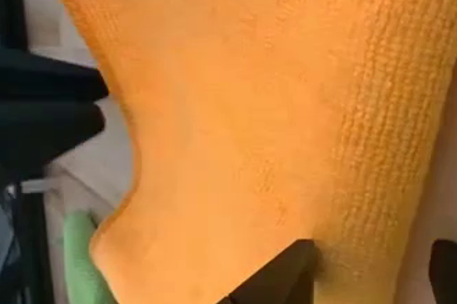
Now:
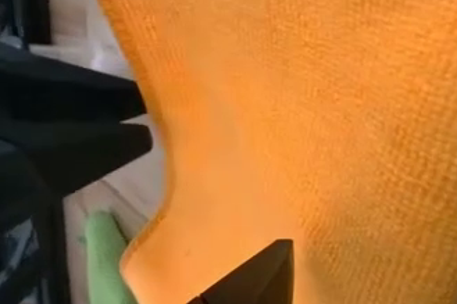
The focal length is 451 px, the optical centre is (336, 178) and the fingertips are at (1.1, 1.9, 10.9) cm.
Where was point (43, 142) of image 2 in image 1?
out of view
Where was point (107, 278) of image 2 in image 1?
[82, 271]
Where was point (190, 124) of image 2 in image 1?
[151, 107]
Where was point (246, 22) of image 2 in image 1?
[190, 4]
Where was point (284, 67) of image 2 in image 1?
[225, 44]
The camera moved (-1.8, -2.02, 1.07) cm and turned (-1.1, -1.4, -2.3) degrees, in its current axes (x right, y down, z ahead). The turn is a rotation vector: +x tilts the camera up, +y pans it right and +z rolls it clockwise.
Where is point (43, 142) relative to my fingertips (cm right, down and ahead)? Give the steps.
Match in image 1: out of view, so can't triangulate
Depth ≈ 16.3 cm
Right of the camera = (x − centre x) × depth / focal length = (43 − 336) × 16.3 / 451 = -10.6 cm
Down from the camera = (y − centre y) × depth / focal length = (142 − 178) × 16.3 / 451 = -1.3 cm
Offset = (right, down, depth) − fingertips = (-10.6, -1.3, 16.3) − (1.1, 1.9, 10.9) = (-11.7, -3.2, 5.4) cm
If I closed now, would that point be between the fingertips? no
